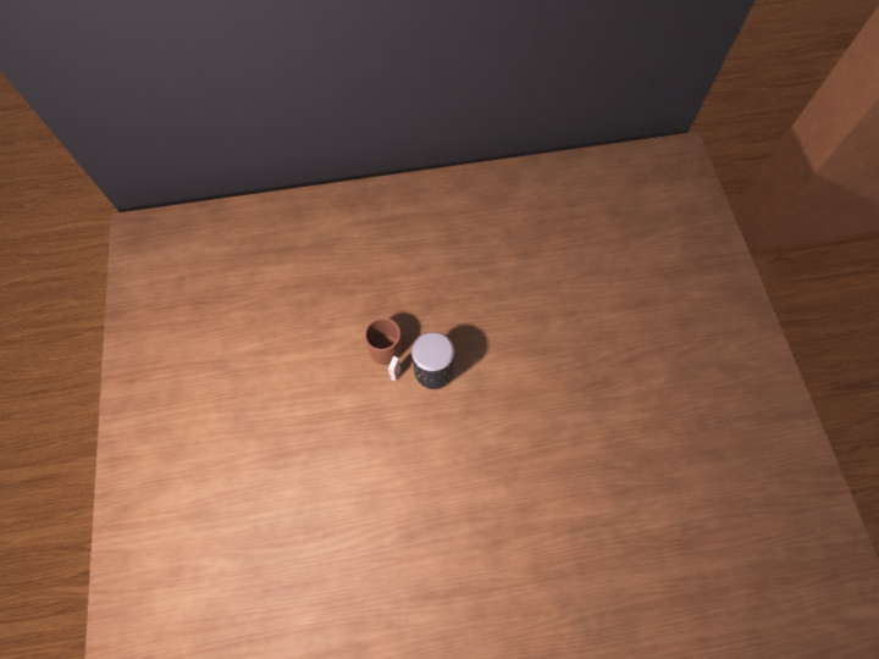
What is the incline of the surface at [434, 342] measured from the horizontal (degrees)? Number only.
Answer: 0
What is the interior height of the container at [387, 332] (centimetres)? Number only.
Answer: 7.4
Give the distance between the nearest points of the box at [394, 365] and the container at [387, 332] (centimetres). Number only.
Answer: 0.9
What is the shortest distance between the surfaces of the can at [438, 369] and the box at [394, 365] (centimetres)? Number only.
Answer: 2.7
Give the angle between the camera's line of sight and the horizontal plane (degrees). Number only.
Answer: 66
